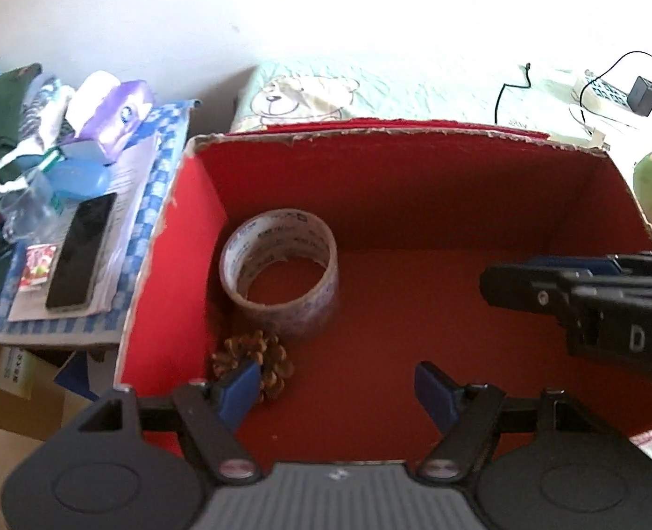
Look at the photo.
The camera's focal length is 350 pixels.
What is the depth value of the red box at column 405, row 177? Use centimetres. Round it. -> ~23 cm
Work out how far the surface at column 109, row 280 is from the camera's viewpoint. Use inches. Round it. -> ~13 in
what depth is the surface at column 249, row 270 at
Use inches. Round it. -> ~11 in
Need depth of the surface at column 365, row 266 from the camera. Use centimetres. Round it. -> ~30 cm
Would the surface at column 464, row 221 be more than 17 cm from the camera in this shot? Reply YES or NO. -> YES
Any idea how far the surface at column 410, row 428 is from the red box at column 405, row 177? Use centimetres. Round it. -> ~18 cm
